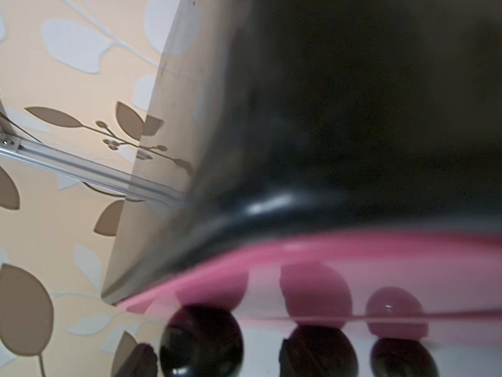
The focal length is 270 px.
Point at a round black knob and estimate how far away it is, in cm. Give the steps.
Location: (202, 343)
Opposite edges: (160, 348), (242, 359)
Size in the image = √((242 − 160)² + (359 − 348)²) = 83 px
Actual size ≈ 2.8 cm
Depth = focal length × actual size ÷ size in the image = 270 × 2.8 ÷ 83 = 9.1 cm
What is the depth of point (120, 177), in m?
0.56
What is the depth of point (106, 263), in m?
0.53
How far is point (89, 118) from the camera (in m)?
0.42
